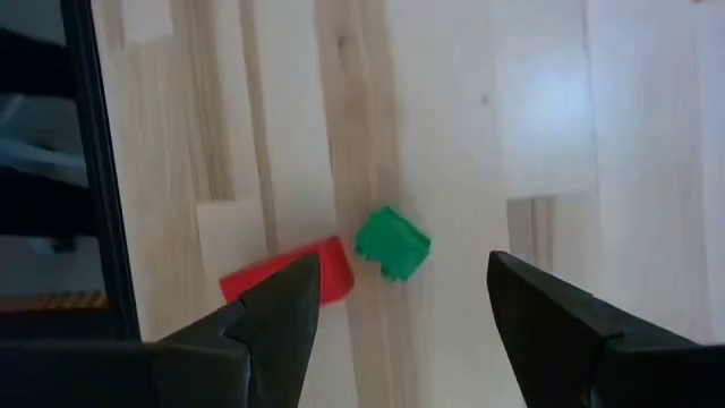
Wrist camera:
required lateral move for the red block located at (x=338, y=281) = left
fingertip approach offset of the green block located at (x=391, y=243) = 2 in
the red block located at (x=338, y=281) z distance from camera = 7 in
